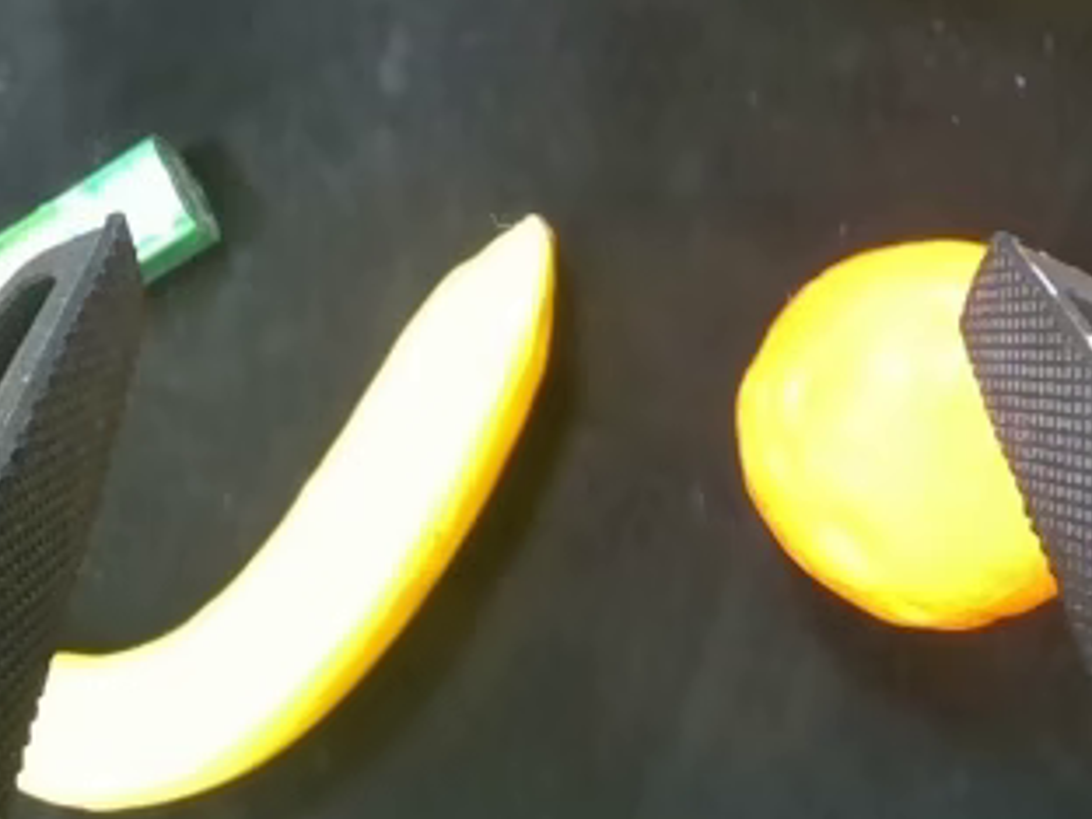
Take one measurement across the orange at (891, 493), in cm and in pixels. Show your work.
Real span ≈ 6.7 cm
Edge pixels: (844, 265), (919, 628)
Apparent span = √((919 - 844)² + (628 - 265)²) = 371 px
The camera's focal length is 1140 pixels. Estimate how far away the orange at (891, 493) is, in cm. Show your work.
Depth = focal length × real span / apparent span = 1140 × 6.7 / 371 = 20.6 cm
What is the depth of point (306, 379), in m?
0.29
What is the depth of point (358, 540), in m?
0.24
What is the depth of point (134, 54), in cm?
31.2
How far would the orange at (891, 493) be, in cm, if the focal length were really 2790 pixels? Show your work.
Depth = focal length × real span / apparent span = 2790 × 6.7 / 371 = 50.4 cm
